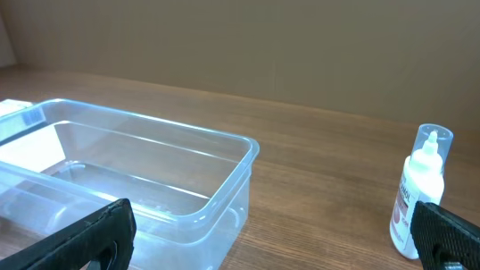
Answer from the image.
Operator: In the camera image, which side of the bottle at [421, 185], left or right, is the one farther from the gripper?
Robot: right
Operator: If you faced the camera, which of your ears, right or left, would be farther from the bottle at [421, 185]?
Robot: right
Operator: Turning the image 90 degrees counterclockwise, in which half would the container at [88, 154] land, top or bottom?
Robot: bottom
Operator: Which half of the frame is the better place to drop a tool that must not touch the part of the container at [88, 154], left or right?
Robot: right
